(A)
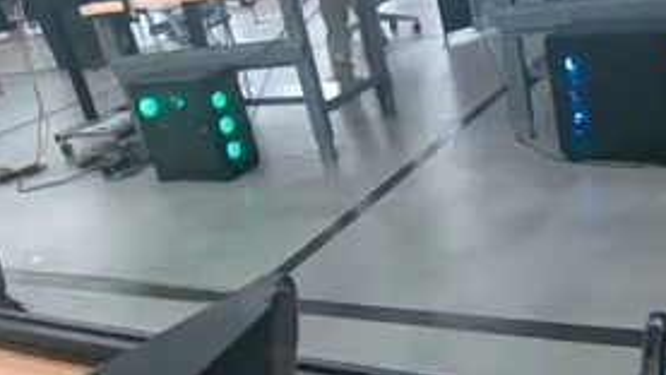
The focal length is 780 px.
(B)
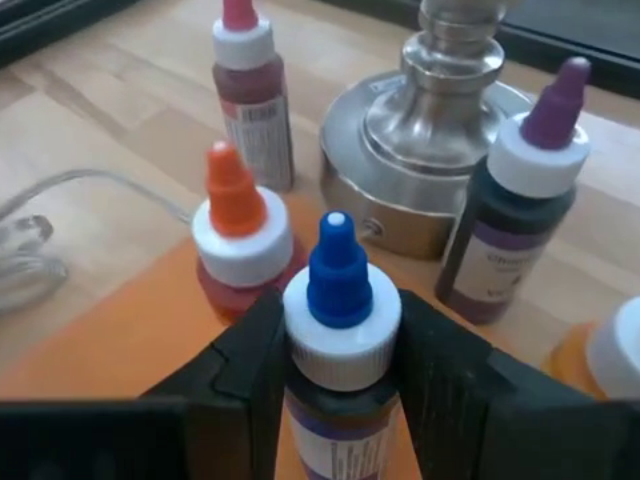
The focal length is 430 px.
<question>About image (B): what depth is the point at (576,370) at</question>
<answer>11 cm</answer>
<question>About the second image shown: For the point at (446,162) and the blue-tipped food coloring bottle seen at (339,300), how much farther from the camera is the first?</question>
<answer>13 cm</answer>
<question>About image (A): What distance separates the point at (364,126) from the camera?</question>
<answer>402 cm</answer>
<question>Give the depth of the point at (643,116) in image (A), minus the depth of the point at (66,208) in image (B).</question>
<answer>245 cm</answer>
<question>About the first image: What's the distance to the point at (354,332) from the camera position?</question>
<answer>219 cm</answer>
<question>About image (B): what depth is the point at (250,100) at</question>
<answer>20 cm</answer>
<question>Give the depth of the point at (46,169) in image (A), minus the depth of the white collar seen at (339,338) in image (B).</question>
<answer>452 cm</answer>
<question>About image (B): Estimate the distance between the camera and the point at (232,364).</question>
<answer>7 cm</answer>
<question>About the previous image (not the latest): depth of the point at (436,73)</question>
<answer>466 cm</answer>
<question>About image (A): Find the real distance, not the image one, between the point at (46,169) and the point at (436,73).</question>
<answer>226 cm</answer>
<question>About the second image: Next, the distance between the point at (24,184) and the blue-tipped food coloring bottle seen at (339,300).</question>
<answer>27 cm</answer>
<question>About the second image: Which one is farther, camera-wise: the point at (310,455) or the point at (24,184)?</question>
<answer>The point at (24,184)</answer>
